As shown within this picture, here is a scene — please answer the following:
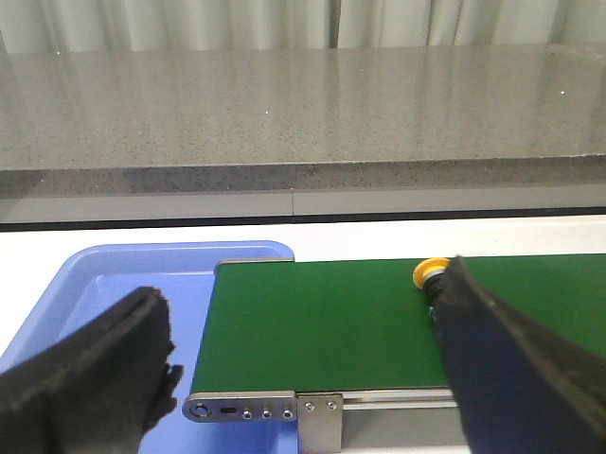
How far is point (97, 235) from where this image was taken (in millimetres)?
630

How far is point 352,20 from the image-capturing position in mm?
1134

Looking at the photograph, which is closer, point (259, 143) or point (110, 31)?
point (259, 143)

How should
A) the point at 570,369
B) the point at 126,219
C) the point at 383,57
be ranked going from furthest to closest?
the point at 383,57
the point at 126,219
the point at 570,369

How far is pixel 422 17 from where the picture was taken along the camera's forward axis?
111.3 centimetres

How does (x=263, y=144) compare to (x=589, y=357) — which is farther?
(x=263, y=144)

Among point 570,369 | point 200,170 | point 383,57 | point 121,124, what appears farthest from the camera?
point 383,57

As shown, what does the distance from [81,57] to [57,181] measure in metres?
0.63

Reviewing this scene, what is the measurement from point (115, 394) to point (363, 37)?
1188 millimetres

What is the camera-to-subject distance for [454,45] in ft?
3.76

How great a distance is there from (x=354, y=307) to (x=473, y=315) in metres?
0.32

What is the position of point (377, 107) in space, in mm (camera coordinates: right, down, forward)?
(122, -164, 773)

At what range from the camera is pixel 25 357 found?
429 mm

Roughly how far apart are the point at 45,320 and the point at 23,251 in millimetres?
183

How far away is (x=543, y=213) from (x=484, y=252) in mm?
136

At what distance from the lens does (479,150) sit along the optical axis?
61.4cm

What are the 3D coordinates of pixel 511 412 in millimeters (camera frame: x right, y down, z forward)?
(36, 36, 81)

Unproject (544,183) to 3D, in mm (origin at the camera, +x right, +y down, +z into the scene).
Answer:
(317, -29, 615)

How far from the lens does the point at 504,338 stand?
8.4 centimetres

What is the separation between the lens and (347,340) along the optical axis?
1.235 ft

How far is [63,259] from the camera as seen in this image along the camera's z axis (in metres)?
0.59

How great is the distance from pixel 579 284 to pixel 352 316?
211mm
